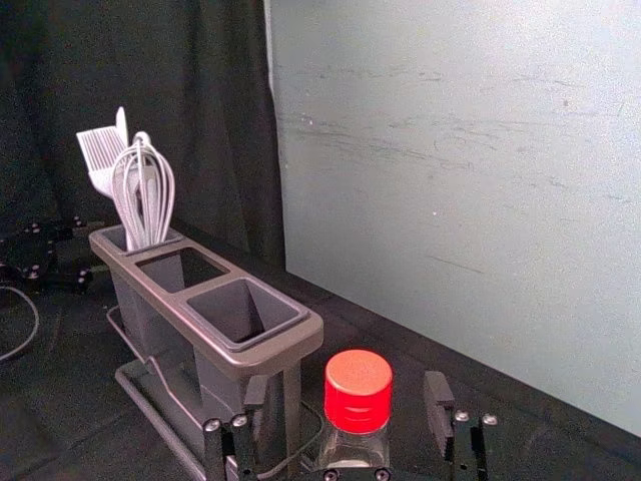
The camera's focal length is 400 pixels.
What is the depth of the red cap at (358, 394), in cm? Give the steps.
Actual size: about 3.7 cm
Edge pixels: (358, 349), (358, 435)
Size in the image = 435 - 349 = 86 px
Distance = focal length * actual size / size in the image = 400 * 3.7 / 86 = 17.2 cm
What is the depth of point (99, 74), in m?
0.795
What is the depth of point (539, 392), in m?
0.400
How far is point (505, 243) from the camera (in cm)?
70.6
